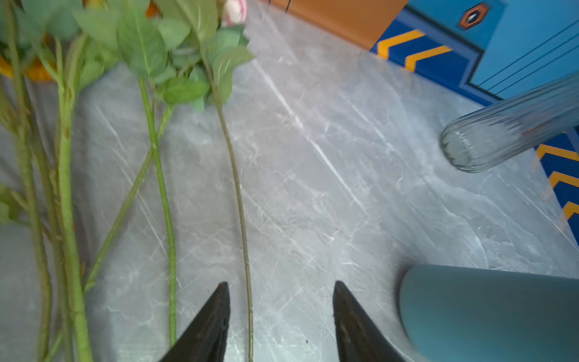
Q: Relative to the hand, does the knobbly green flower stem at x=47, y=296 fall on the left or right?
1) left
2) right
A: 1
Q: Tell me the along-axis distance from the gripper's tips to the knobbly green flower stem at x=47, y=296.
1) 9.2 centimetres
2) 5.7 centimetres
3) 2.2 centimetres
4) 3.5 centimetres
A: 4
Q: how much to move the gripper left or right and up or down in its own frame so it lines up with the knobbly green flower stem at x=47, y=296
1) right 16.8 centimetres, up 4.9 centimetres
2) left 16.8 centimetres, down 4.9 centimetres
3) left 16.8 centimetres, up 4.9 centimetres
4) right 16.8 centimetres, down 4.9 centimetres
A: 2
